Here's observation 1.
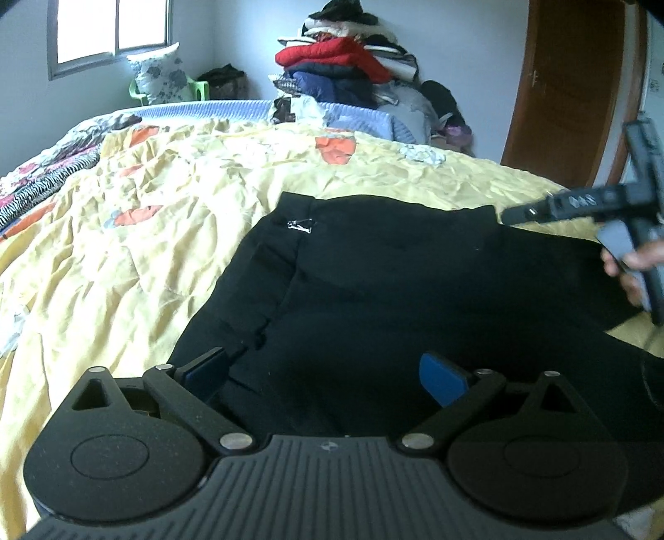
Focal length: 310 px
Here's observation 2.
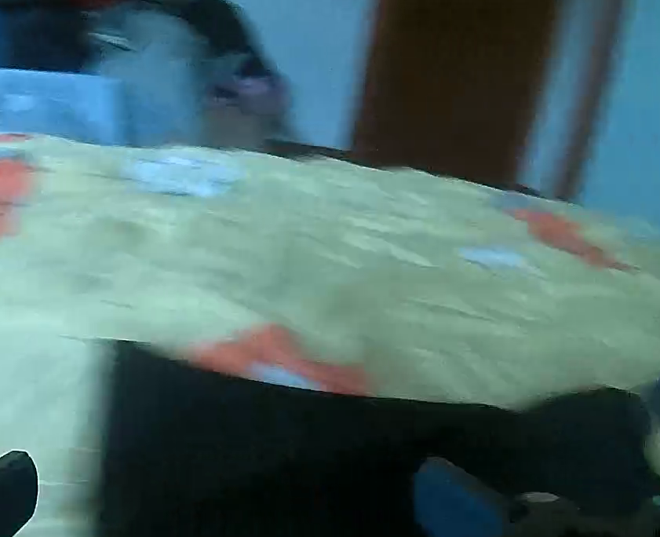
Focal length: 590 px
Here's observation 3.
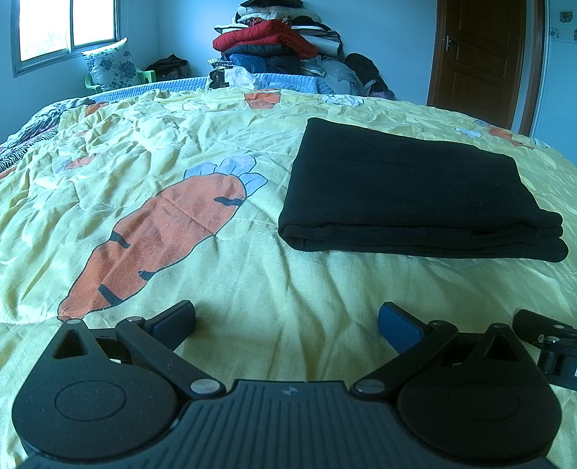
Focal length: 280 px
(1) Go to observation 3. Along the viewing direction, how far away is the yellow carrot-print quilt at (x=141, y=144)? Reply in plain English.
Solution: 37.1 cm.
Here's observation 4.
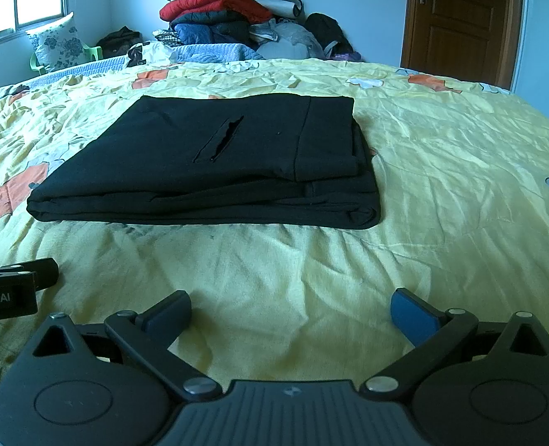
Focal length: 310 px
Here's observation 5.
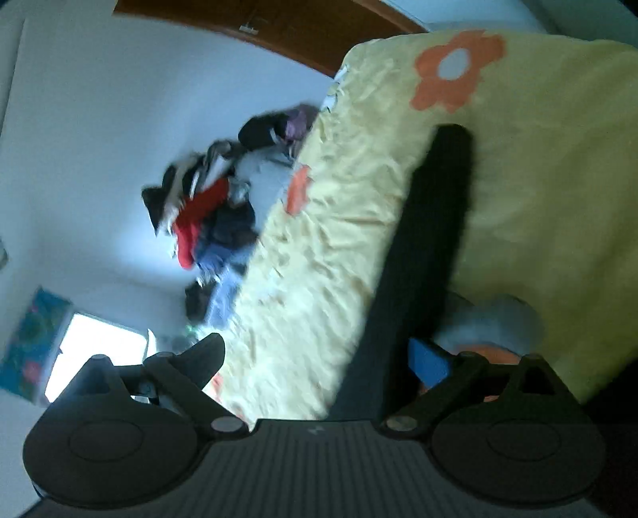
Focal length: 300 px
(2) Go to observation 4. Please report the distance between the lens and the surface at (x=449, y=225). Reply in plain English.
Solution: It's roughly 19.0 cm from the lens.
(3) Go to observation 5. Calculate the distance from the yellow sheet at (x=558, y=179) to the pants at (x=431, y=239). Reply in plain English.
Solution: Looks like 7.8 cm.
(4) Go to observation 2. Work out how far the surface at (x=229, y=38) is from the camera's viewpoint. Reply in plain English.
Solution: 207.7 cm from the camera.
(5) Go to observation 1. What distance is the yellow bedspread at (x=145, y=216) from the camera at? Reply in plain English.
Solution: Depth: 35.9 cm.
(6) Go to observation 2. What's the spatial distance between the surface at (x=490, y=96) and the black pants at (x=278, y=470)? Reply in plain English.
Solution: Around 255.6 cm.
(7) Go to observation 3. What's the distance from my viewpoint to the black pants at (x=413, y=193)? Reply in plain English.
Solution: Somewhere near 20.9 cm.
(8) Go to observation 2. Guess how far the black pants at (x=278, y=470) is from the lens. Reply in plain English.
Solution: Looks like 22.1 cm.
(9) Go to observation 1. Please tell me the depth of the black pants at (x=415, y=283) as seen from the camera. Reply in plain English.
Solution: About 26.2 cm from the camera.
